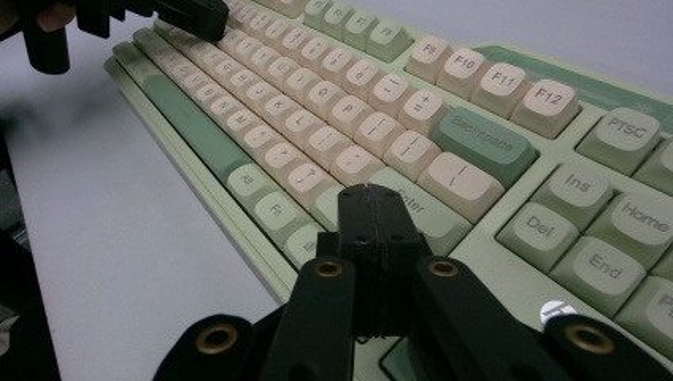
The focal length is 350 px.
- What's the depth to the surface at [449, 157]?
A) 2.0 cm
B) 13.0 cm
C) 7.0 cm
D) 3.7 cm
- B)
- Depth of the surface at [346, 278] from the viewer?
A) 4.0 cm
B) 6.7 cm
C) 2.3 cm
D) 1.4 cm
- B)
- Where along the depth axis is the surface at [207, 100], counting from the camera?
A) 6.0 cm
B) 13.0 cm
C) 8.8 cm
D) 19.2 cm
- D)
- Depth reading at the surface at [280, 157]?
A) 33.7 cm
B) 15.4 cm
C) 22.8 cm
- B)
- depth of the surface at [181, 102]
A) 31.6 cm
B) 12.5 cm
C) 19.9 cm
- C)
